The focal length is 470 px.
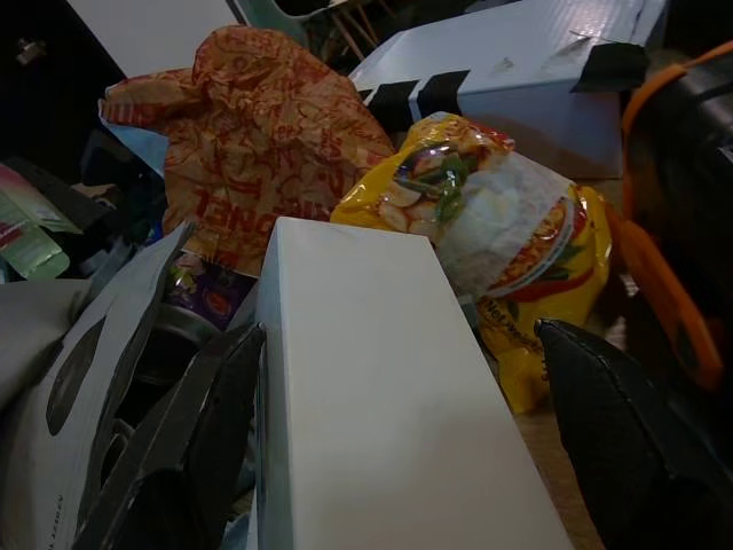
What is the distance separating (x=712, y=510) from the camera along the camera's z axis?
2.37 inches

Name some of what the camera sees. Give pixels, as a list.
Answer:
- white box [378, 400]

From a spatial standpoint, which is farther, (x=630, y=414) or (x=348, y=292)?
(x=348, y=292)

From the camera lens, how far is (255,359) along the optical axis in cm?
9.3

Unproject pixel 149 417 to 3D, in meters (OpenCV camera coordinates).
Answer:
(-0.037, 0.025, 0.079)

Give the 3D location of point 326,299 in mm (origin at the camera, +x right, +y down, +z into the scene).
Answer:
(-9, 7, 112)

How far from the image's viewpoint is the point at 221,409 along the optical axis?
3.07 inches

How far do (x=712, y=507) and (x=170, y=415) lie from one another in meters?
0.08

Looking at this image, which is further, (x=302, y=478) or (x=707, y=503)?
(x=302, y=478)

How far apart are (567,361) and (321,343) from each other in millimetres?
52

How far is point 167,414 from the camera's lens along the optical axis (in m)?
0.07

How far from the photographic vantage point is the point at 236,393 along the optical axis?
86 mm

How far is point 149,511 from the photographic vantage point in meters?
0.06

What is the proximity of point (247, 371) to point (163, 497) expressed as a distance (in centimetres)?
2.9

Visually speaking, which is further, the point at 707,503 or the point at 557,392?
the point at 557,392

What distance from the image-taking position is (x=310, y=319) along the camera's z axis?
0.10 metres

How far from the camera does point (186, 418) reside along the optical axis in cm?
7.3

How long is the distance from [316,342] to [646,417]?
0.06 meters
